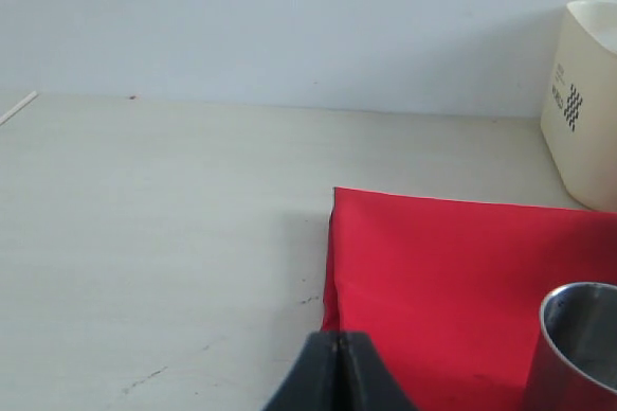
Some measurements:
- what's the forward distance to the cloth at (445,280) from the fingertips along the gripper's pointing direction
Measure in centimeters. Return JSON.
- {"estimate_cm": 25.0}
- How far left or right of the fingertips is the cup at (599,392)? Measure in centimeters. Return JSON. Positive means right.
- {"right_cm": 11.4}
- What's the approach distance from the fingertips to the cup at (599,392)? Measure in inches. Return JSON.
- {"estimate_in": 3.6}
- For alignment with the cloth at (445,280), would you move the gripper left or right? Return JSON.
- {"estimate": "right"}
